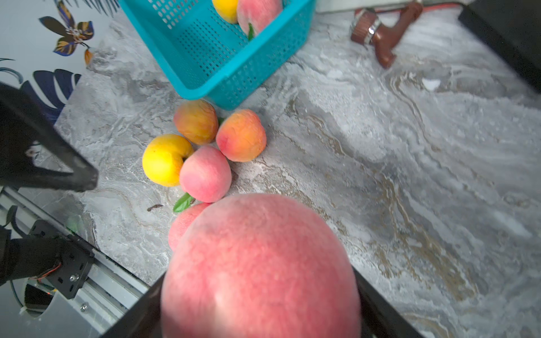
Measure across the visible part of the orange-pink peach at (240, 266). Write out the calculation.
Physical size ≈ 7.2 cm
Edges: (169, 266), (350, 266)
Size in pixels = 350 - 169 = 181 px
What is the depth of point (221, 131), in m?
0.26
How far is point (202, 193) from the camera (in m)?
0.25
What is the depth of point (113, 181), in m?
0.39
